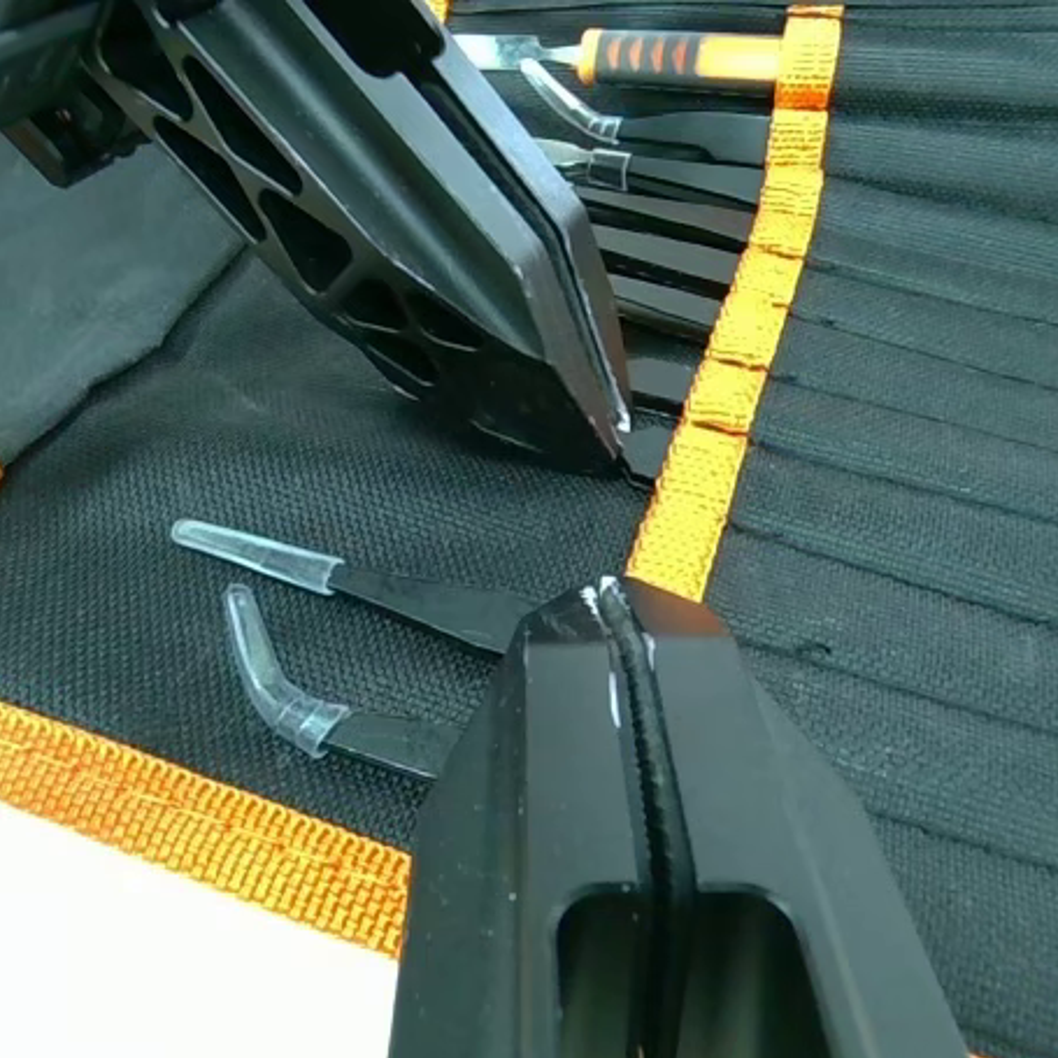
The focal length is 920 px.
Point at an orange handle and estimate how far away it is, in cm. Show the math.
Position in the image: (677, 59)
Edge pixels: (580, 55), (777, 64)
Size in pixels = √((777 - 580)² + (64 - 55)²) = 197 px
Real size ≈ 3.8 cm
Distance = focal length · real size / size in pixels = 920 · 3.8 / 197 = 17.7 cm
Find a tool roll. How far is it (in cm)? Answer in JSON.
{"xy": [928, 487], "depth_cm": 12.6}
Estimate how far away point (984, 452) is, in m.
0.13
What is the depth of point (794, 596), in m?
0.12
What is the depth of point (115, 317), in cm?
14.6
